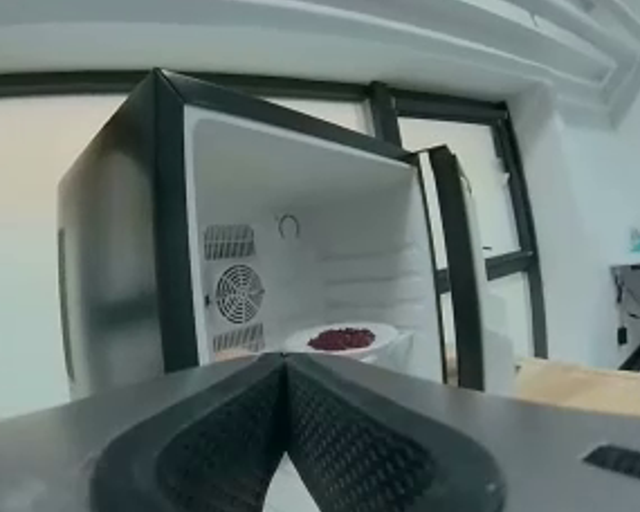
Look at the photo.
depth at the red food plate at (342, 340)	18.1in
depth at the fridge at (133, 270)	7.8in
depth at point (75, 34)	27.4in
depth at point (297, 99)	50.1in
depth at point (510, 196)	70.2in
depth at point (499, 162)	69.4in
